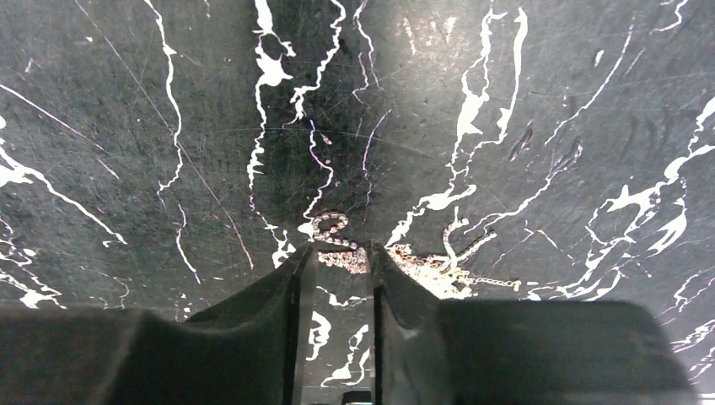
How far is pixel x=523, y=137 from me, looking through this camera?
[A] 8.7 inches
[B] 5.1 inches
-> [B] 5.1 inches
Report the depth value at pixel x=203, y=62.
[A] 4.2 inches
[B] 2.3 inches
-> [A] 4.2 inches
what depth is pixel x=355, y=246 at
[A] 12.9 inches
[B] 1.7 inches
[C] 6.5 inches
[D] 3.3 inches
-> [C] 6.5 inches
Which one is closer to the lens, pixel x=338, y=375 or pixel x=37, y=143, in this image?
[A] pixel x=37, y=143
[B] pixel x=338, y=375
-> [A] pixel x=37, y=143
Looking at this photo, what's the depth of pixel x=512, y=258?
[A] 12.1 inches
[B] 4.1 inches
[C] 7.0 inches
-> [C] 7.0 inches
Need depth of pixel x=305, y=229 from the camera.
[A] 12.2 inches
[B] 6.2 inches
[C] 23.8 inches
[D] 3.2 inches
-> [B] 6.2 inches
